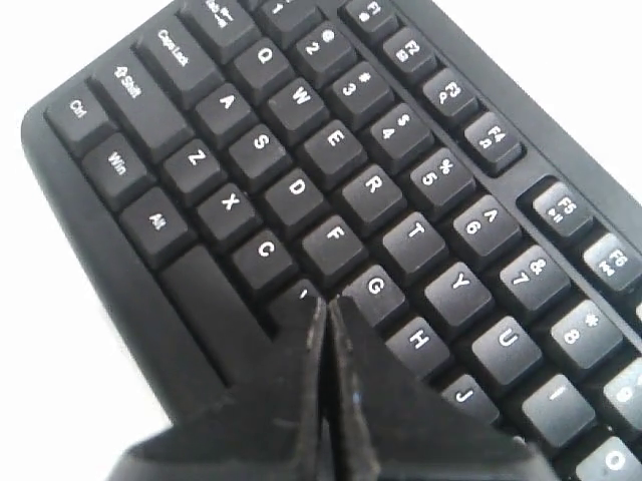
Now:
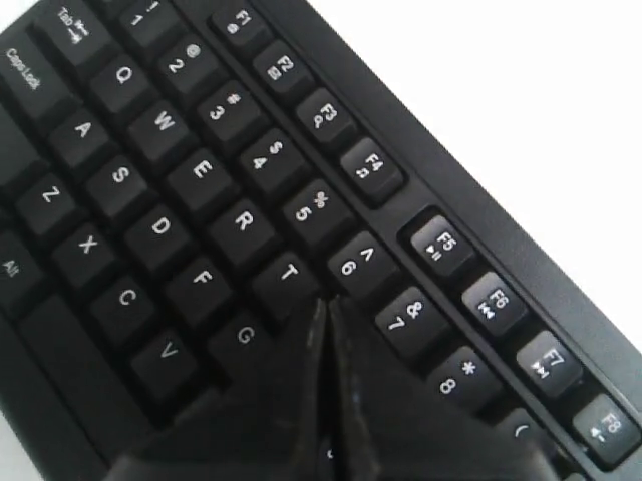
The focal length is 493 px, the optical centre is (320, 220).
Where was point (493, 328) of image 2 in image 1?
[613, 284]
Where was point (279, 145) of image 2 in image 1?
[406, 118]
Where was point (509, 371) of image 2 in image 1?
[626, 325]
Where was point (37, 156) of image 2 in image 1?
[185, 124]
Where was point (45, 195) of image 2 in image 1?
[191, 158]
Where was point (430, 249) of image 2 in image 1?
[552, 212]
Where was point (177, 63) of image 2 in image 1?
[313, 46]
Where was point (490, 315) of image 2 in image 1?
[610, 272]
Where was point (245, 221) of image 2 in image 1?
[374, 185]
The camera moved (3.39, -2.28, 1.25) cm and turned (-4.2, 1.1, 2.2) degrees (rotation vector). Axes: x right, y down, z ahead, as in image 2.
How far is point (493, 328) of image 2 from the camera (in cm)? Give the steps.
Same point in image 1: (613, 284)
Lens distortion: small
Without the rotation = (613, 284) rotated by (4.2, -1.1, -2.2) degrees = (600, 236)
Disparity in x = 600 - 493 = 107 px
Pixels from centre = 600 - 320 = 280 px
Depth = (focal length * move right - pixels from centre * move ahead) / disparity = (493 * 3.39 - 280 * 1.25) / 107 = (1671.27 - 350) / 107 = 1321.27 / 107 = 12.3 cm
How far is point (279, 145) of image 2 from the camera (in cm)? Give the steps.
Same point in image 1: (406, 118)
Lens distortion: small
Without the rotation = (406, 118) rotated by (4.2, -1.1, -2.2) degrees = (393, 77)
Disparity in x = 393 - 279 = 114 px
Pixels from centre = 393 - 320 = 73 px
Depth = (focal length * move right - pixels from centre * move ahead) / disparity = (493 * 3.39 - 73 * 1.25) / 114 = (1671.27 - 91.25) / 114 = 1580.02 / 114 = 13.9 cm
